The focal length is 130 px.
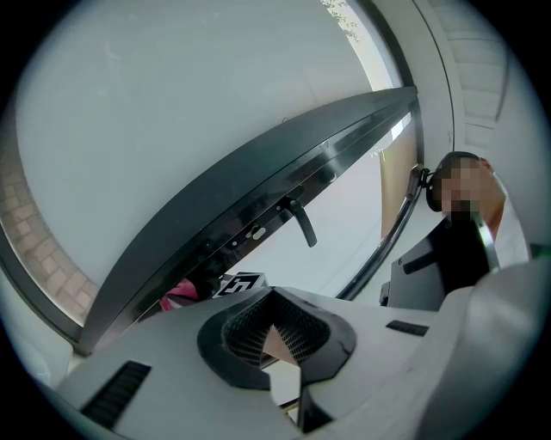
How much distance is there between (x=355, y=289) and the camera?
633 millimetres

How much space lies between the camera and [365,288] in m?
0.638

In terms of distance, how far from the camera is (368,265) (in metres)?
0.646

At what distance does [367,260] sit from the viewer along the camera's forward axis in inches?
26.36

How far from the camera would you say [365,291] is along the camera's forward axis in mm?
629
